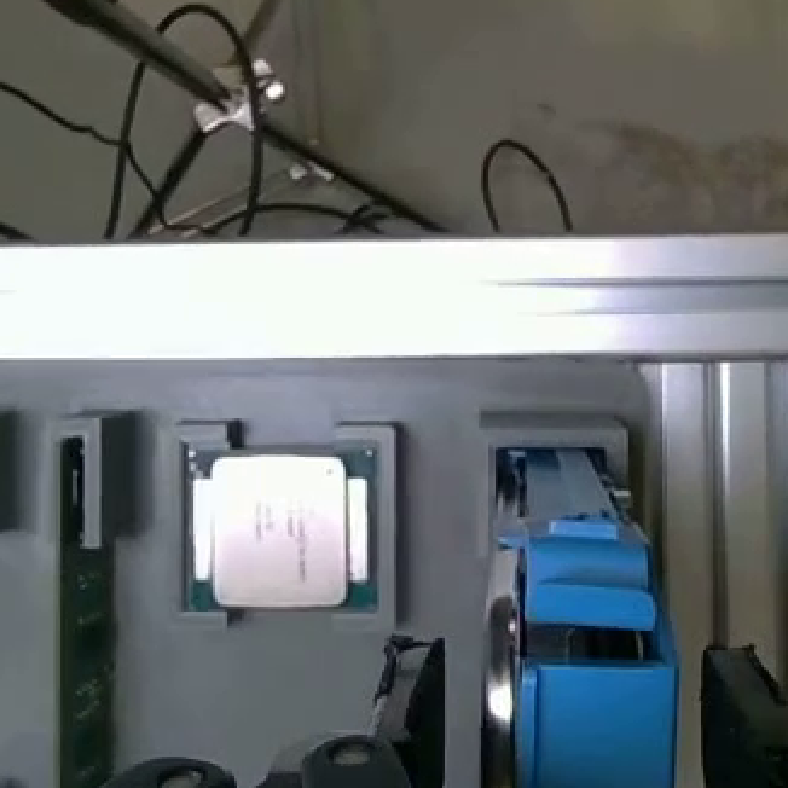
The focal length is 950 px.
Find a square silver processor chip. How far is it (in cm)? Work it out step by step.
Location: (269, 513)
Edges: (194, 531), (349, 531)
Size in pixels = 349 − 194 = 155 px
Physical size ≈ 4.4 cm
Distance = focal length × physical size ÷ size in pixels = 950 × 4.4 ÷ 155 = 27.0 cm
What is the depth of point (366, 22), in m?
1.14
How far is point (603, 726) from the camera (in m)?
0.12
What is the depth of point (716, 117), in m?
1.14
